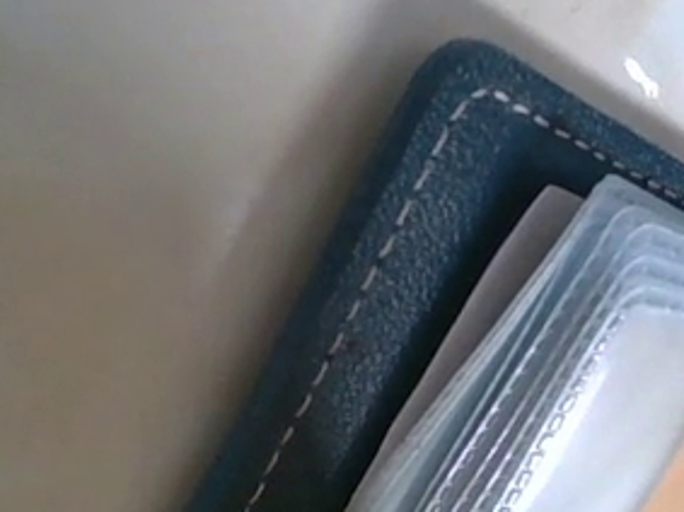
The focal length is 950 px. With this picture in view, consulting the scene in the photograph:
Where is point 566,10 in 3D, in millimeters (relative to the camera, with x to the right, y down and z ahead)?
(19, -21, 83)

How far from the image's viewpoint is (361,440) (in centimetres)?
8.2

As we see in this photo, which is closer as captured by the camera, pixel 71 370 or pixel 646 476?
pixel 71 370

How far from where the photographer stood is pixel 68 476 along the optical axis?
7.6 centimetres

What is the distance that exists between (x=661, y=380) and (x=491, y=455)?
0.021m

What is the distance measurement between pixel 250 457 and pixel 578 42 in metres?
0.046

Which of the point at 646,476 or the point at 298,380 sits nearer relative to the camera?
the point at 298,380

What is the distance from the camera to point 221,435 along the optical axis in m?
0.082

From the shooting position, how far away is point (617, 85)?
3.56 inches

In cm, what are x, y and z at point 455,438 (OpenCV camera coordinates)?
(1.0, 1.6, 8.2)

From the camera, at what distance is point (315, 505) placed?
0.082 metres

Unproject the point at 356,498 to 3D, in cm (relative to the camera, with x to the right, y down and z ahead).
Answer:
(0.1, 2.1, 8.2)

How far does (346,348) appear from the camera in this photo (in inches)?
3.05

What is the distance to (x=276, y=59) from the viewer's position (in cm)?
7.0

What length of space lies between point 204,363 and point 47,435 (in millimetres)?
14

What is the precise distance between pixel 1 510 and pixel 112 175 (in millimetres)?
28

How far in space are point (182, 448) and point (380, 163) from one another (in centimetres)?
2.9

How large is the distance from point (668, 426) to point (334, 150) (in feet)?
0.157

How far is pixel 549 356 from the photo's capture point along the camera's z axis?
8.4cm

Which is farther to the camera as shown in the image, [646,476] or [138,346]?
[646,476]

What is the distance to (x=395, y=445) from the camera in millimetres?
82
